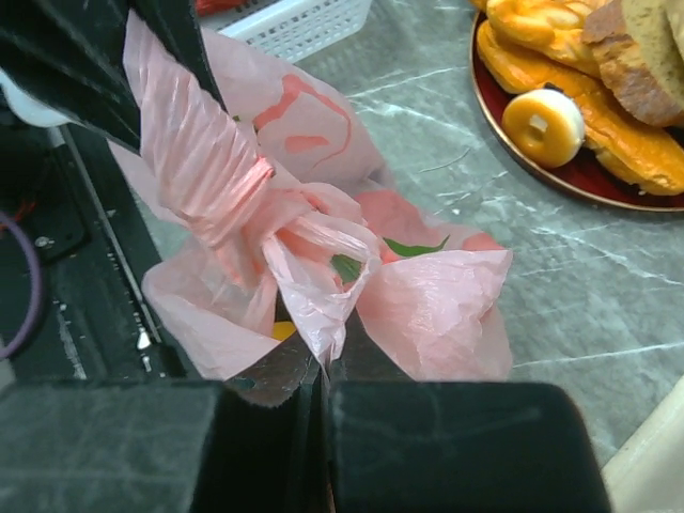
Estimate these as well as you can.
Along the camera's viewing axis, the knot at (x=251, y=187) is 4.1 inches out.
Between the spot at (x=106, y=249) and the knot at (x=251, y=187), the distance is 14.1 inches.
From the spot at (x=68, y=342) to the spot at (x=634, y=30) it is 20.7 inches.
